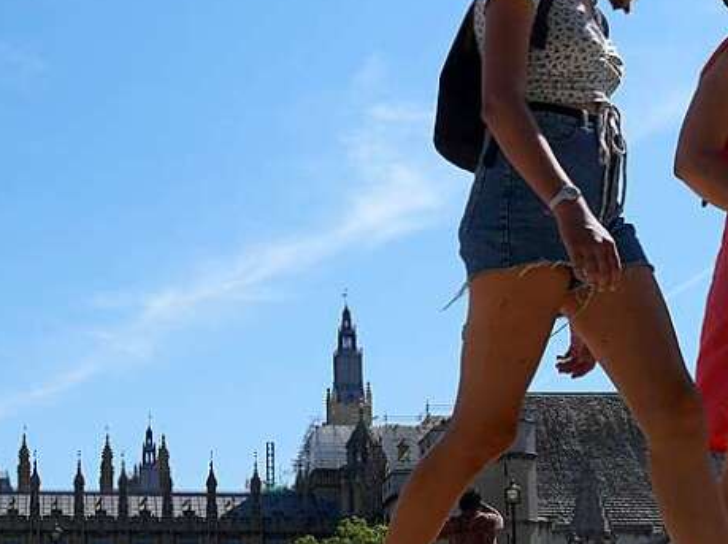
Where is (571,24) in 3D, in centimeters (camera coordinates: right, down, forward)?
(61, -73, 555)

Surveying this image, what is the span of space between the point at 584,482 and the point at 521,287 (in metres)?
58.2

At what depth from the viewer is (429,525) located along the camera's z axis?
5515 millimetres

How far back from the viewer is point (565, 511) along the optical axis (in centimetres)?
6662

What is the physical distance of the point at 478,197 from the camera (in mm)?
5457

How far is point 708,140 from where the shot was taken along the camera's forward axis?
6080 mm

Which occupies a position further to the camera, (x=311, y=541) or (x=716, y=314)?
(x=311, y=541)

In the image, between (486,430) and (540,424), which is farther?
(540,424)

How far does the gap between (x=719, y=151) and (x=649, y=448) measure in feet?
3.67

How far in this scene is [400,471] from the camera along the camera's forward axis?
73.3m

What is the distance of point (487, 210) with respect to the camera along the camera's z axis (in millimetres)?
5389

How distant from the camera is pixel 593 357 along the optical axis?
5.55 meters

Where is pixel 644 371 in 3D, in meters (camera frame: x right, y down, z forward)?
(0.79, 0.28, 5.27)

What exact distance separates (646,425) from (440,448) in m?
0.59

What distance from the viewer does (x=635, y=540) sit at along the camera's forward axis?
64397 millimetres

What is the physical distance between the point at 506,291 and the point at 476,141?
64cm

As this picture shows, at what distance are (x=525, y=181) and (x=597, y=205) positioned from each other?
1.04 ft

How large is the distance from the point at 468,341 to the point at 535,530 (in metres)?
59.2

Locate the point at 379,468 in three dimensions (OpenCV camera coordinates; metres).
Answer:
(0.67, 8.12, 78.05)

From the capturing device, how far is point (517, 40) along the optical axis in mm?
5398

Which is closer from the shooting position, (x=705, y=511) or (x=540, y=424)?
(x=705, y=511)
